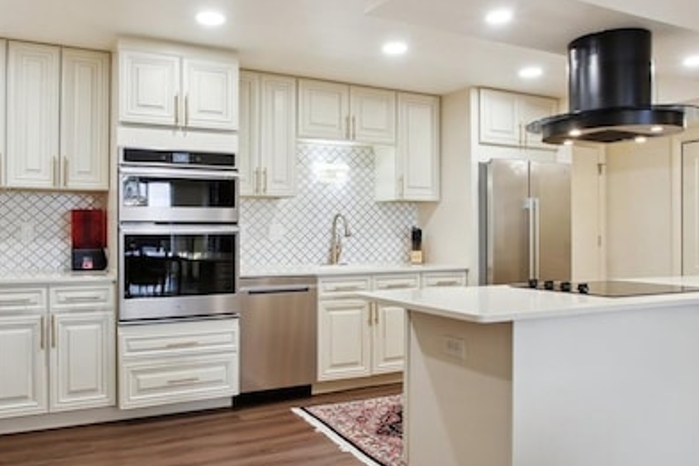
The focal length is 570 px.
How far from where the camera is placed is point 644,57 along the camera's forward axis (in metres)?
2.77

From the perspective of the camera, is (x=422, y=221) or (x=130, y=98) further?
(x=422, y=221)

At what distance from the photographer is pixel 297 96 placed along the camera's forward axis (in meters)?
4.31

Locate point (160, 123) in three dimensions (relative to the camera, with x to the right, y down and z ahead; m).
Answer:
(-1.18, -0.68, 3.49)

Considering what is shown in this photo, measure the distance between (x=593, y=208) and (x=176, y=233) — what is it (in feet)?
14.4

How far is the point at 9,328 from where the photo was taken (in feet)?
10.2

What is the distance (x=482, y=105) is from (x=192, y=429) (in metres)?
3.29

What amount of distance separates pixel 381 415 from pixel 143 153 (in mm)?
2228

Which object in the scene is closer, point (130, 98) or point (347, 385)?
point (130, 98)

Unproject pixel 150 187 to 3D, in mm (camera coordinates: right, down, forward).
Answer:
(-1244, -282, 3467)

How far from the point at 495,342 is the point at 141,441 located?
6.89 ft

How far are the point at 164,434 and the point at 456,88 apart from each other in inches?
134

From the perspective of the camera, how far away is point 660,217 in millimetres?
5733

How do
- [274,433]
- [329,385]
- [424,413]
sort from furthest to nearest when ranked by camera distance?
[329,385]
[274,433]
[424,413]

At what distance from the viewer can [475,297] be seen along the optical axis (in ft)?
8.13

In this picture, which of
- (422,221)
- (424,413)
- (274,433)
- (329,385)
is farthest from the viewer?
(422,221)

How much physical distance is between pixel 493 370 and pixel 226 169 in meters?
2.22

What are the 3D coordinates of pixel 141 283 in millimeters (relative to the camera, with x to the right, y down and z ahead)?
(-1284, 313, 3420)

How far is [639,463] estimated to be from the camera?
8.21 ft

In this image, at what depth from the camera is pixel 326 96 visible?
444 cm

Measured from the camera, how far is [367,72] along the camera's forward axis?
4.24m

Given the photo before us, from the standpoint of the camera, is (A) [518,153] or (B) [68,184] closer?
(B) [68,184]

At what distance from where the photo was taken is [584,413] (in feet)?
7.64
